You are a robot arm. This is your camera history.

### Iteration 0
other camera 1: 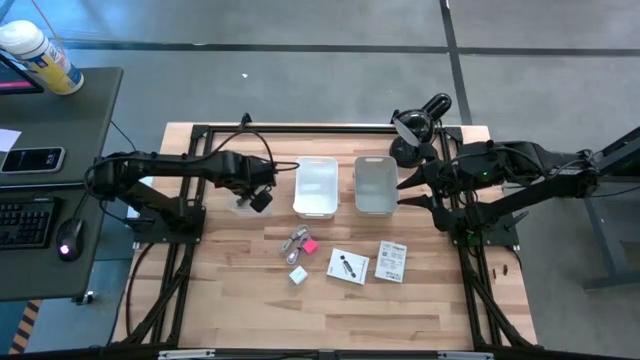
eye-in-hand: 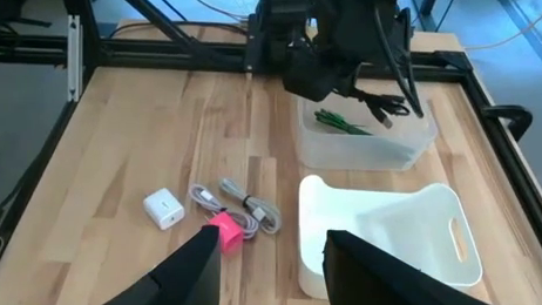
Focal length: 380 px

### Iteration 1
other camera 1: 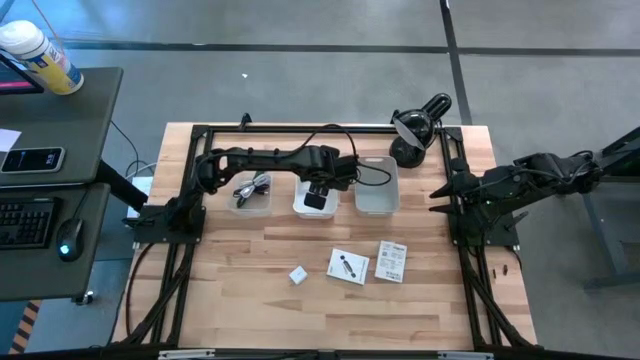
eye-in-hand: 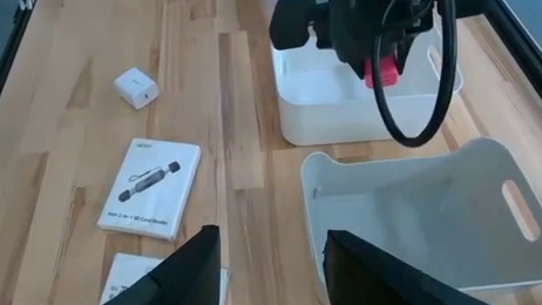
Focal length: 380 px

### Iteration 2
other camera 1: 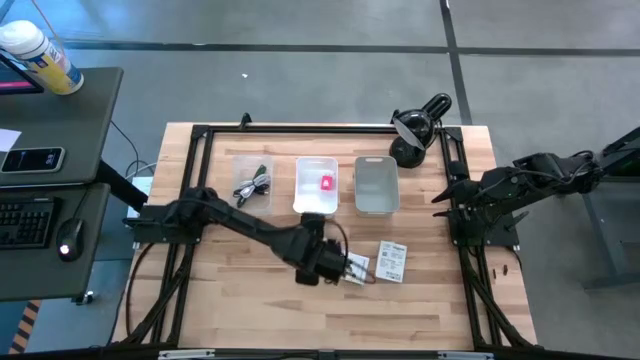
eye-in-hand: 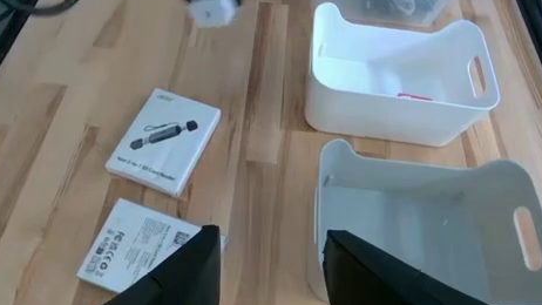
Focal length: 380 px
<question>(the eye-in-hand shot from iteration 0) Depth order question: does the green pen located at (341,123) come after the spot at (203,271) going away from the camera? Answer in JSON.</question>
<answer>{"answer": true}</answer>
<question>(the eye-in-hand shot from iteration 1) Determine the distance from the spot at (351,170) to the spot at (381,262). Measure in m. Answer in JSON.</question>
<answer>{"answer_m": 0.312}</answer>
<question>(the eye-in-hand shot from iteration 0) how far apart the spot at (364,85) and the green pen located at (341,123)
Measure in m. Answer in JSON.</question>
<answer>{"answer_m": 0.139}</answer>
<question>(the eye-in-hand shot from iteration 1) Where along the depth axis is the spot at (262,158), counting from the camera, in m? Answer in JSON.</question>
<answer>{"answer_m": 0.450}</answer>
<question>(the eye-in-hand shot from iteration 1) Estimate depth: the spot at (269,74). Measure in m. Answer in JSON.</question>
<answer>{"answer_m": 0.533}</answer>
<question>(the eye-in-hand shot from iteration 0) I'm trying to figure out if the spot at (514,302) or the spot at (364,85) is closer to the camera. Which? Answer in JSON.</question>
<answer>{"answer": "spot at (514,302)"}</answer>
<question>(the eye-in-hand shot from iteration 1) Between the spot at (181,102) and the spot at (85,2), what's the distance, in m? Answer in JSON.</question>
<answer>{"answer_m": 0.305}</answer>
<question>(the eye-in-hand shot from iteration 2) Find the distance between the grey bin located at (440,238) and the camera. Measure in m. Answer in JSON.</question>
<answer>{"answer_m": 0.397}</answer>
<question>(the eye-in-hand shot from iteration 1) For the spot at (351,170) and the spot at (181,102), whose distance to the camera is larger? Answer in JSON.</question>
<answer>{"answer": "spot at (181,102)"}</answer>
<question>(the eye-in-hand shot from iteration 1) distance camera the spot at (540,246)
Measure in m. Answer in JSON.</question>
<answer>{"answer_m": 0.328}</answer>
